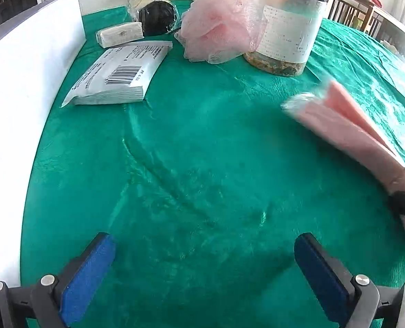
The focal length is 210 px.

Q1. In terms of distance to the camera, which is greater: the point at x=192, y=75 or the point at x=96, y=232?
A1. point at x=192, y=75

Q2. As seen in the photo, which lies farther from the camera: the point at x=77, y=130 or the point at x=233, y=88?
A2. point at x=233, y=88

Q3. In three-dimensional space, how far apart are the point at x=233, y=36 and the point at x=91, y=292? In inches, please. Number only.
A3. 9.2

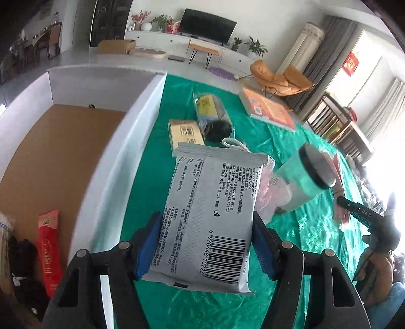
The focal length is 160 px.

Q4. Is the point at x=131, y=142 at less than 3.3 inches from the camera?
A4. No.

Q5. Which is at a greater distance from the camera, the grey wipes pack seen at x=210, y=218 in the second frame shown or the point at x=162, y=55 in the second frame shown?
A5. point at x=162, y=55 in the second frame shown

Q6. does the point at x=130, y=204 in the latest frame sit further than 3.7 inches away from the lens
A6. Yes.

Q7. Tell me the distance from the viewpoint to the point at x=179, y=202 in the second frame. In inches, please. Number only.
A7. 4.3

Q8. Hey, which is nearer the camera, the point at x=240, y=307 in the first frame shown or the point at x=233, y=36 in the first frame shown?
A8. point at x=240, y=307 in the first frame shown

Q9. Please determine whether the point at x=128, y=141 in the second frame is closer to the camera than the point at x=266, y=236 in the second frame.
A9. No.

